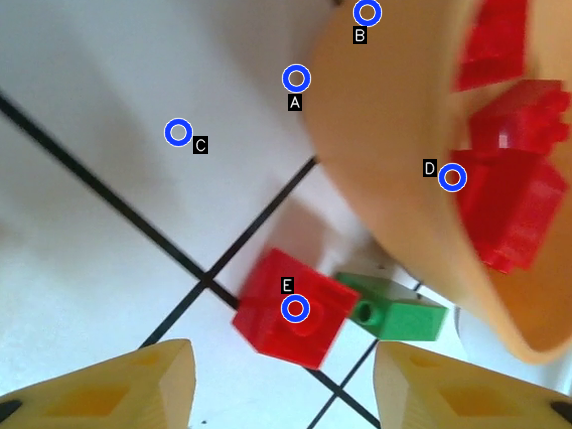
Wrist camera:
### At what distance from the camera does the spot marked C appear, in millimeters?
Approximately 120 millimeters.

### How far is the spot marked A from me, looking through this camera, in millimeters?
Approximately 137 millimeters.

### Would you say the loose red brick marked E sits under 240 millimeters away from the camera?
Yep.

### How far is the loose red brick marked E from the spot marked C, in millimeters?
Approximately 68 millimeters.

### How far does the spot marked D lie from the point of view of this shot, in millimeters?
Approximately 157 millimeters.

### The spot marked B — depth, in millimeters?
Approximately 111 millimeters.

